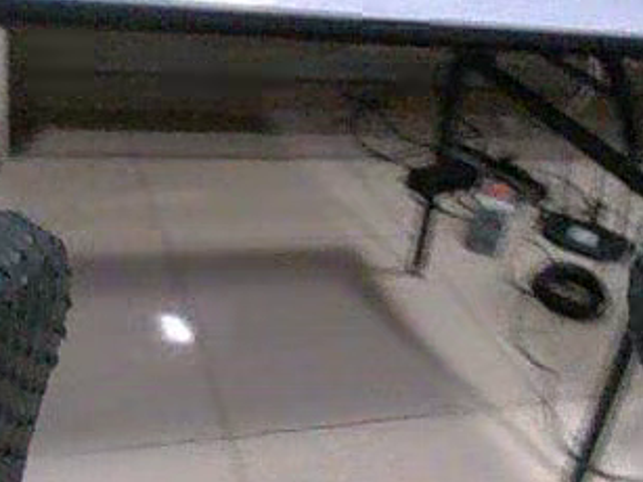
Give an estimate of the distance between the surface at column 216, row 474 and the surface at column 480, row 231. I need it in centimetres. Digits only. 83.2
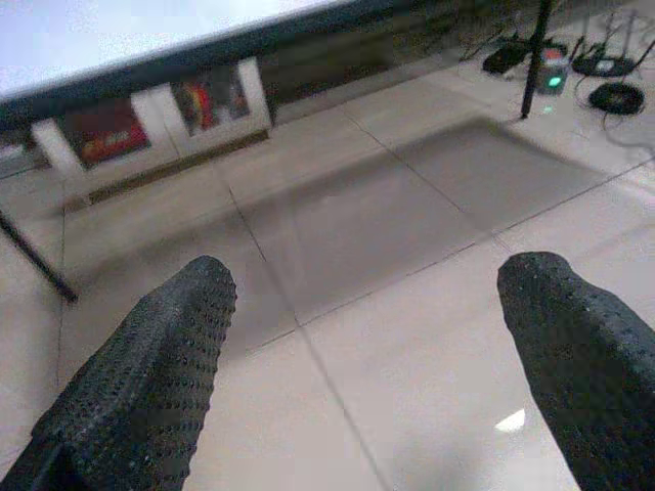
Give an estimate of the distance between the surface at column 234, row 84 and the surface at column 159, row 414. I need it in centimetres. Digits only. 141.4
